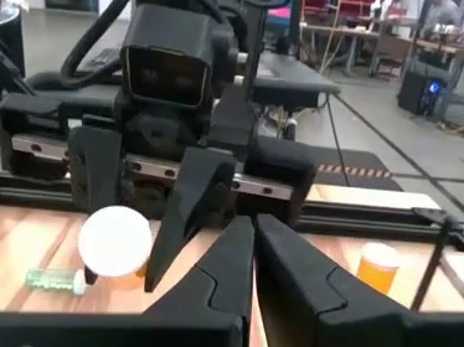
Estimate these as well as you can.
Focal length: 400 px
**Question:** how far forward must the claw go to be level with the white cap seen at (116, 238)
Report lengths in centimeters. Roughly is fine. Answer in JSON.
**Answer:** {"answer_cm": 3}

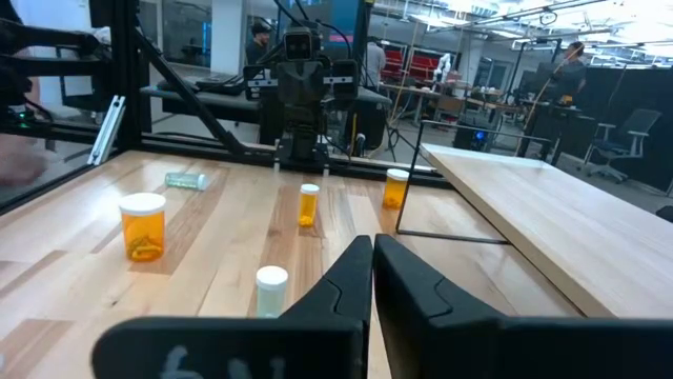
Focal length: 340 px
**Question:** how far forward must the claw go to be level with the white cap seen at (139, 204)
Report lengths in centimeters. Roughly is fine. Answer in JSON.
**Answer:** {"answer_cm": 23}

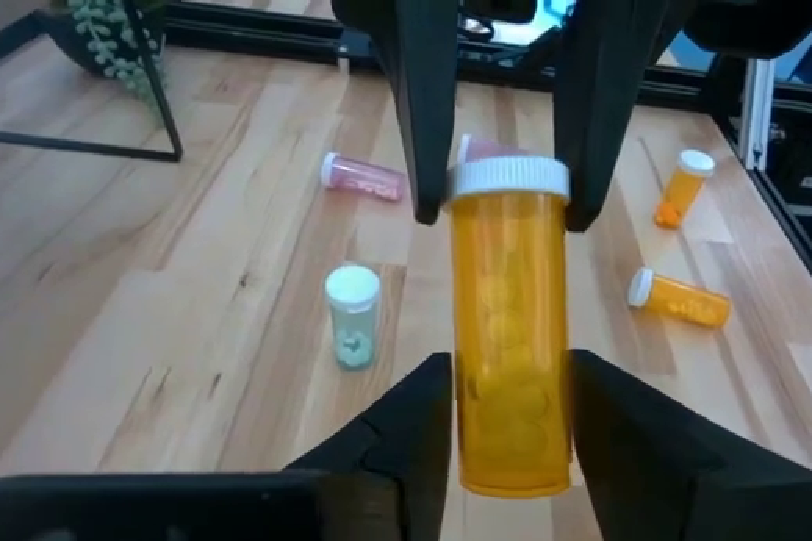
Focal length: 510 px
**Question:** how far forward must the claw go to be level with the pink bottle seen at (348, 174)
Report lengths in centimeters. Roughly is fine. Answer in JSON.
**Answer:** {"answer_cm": 30}

